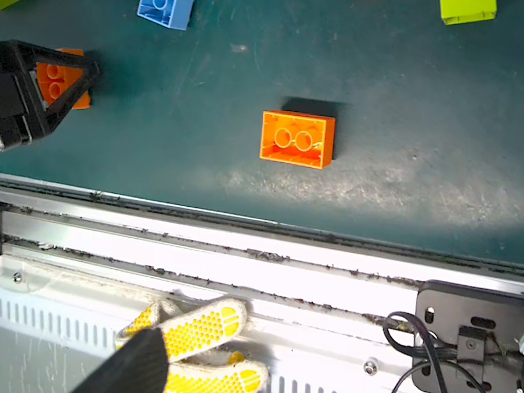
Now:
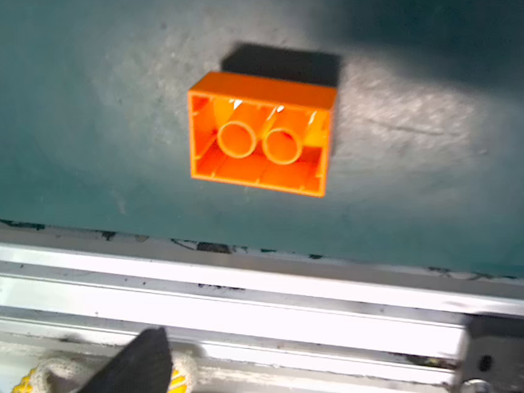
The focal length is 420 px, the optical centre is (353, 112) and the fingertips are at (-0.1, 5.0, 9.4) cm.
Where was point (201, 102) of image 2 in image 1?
[269, 117]
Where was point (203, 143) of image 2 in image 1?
[267, 140]
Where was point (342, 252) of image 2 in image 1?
[345, 231]
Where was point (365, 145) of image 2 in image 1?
[352, 154]
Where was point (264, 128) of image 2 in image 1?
[296, 131]
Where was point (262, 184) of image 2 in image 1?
[292, 161]
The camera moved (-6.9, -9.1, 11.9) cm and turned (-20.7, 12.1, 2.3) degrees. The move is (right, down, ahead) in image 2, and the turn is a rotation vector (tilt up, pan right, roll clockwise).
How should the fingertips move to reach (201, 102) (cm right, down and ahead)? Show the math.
In image 1: (269, 117)
Lens distortion: small
With the camera's turn undone = (269, 117) rotated by (20.7, -12.1, -2.3) degrees = (158, -41)
Shift in y = -41 - 102 = -143 px
Pixels from centre = -41 - 112 = -153 px
Depth = (focal length * move down - pixels from centre * move ahead) / shift = (420 * (-9.1) - (-153) * 11.9) / (-143) = (-3822 - (-1820.7)) / (-143) = -2001.3 / (-143) = 14.0 cm
Right of the camera = (x - centre x) * depth / focal length = (201 - 353) * 14.0 / 420 = -5.1 cm
Down from the camera = (y - centre y) * depth / focal length = (102 - 112) * 14.0 / 420 = -0.3 cm
From the fingertips = (right, down, depth) - fingertips = (-5.1, -0.3, 14.0) - (-0.1, 5.0, 9.4) = (-5.0, -5.3, 4.6) cm
Would closing now pinch that exact spot? no
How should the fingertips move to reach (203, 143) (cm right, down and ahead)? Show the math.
In image 1: (267, 140)
Lens distortion: small
With the camera's turn undone = (267, 140) rotated by (20.7, -12.1, -2.3) degrees = (160, -14)
Shift in y = -14 - 143 = -157 px
Pixels from centre = -14 - 112 = -126 px
Depth = (focal length * move down - pixels from centre * move ahead) / shift = (420 * (-9.1) - (-126) * 11.9) / (-157) = (-3822 - (-1499.4)) / (-157) = -2322.6 / (-157) = 14.8 cm
Right of the camera = (x - centre x) * depth / focal length = (203 - 353) * 14.8 / 420 = -5.3 cm
Down from the camera = (y - centre y) * depth / focal length = (143 - 112) * 14.8 / 420 = 1.1 cm
From the fingertips = (right, down, depth) - fingertips = (-5.3, 1.1, 14.8) - (-0.1, 5.0, 9.4) = (-5.2, -3.9, 5.4) cm
Would closing now pinch that exact spot? no
